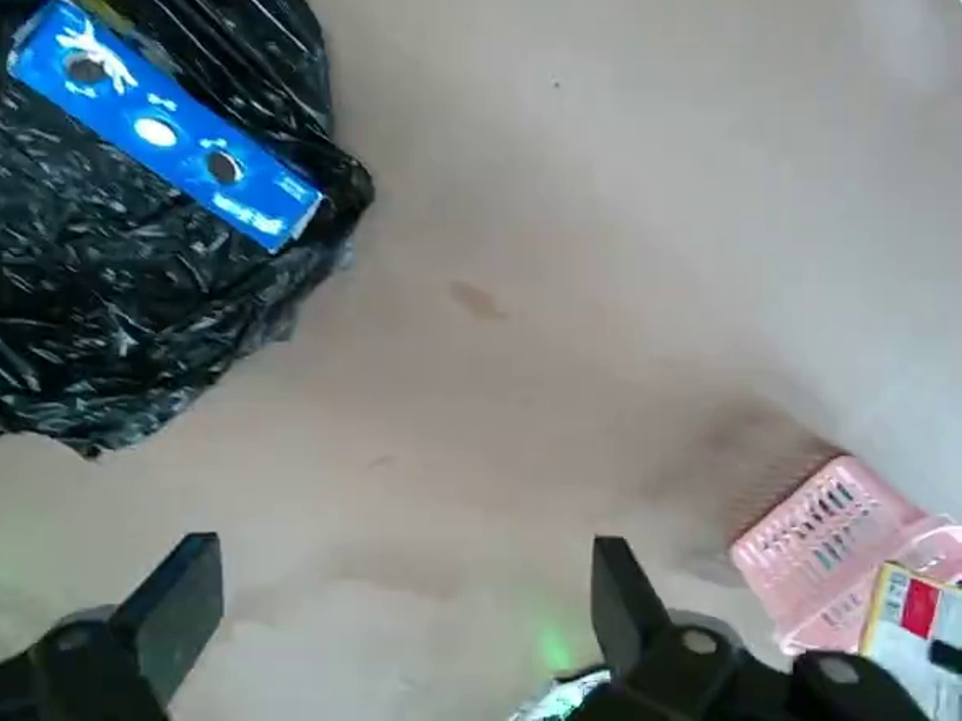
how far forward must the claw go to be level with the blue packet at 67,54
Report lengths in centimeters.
20.0 cm
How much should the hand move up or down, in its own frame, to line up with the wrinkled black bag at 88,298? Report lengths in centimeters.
4.1 cm up
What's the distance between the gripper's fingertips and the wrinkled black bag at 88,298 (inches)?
16.2 in
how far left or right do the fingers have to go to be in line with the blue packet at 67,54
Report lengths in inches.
7.7 in left
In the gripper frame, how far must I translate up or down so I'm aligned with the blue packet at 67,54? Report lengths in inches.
7.0 in up
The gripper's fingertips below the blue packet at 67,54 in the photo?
yes
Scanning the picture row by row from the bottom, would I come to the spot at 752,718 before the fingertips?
yes
